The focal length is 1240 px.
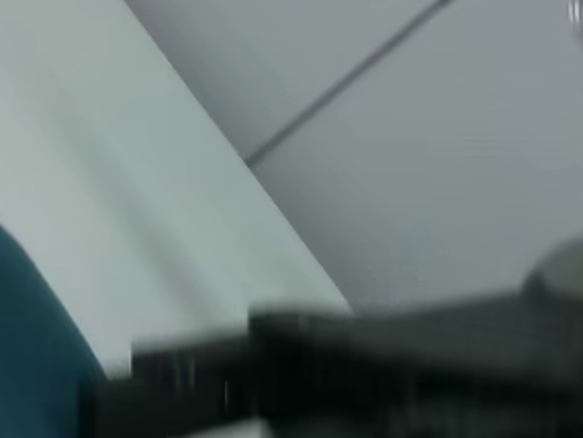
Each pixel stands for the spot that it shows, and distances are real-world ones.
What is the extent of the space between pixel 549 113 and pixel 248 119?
184 millimetres

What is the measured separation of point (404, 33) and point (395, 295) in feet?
0.535

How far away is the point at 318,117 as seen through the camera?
0.803 m

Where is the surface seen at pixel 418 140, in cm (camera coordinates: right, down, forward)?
(7.7, -4.8, 78.9)

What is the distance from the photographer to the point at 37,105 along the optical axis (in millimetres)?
543

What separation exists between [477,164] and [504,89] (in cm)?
4.7

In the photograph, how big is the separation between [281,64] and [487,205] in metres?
0.156

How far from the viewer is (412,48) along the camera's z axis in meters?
0.783

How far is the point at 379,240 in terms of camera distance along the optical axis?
802 mm

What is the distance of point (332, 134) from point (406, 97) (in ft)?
0.167

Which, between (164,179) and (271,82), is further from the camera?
(271,82)

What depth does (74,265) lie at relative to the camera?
46.9cm

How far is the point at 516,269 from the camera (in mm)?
782

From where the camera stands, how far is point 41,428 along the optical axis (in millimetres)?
336

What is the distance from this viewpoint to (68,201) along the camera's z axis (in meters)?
0.503

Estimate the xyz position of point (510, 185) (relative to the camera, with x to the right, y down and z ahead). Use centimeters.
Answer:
(13.1, -2.0, 77.8)

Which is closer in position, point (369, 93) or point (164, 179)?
point (164, 179)

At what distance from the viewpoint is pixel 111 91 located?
25.35 inches

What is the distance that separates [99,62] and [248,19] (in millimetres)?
170

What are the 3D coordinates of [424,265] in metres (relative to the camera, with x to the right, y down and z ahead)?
(0.083, 0.029, 0.797)

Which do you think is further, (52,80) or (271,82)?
(271,82)
